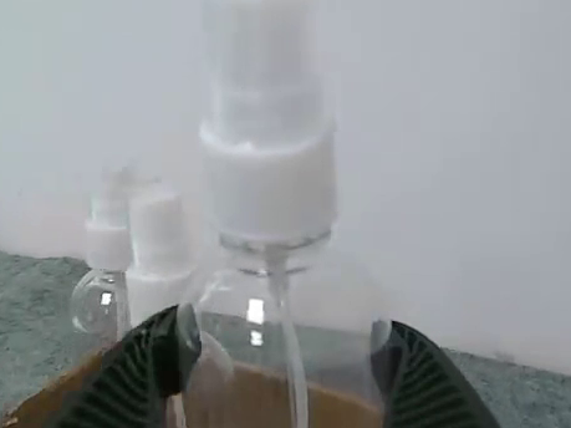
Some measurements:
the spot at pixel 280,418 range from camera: 10.5 centimetres.
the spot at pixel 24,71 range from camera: 41.1 centimetres.
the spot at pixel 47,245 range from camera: 45.6 centimetres.
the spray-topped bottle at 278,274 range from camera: 10.3 centimetres.
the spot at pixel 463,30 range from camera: 30.6 centimetres.
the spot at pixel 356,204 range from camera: 35.9 centimetres.
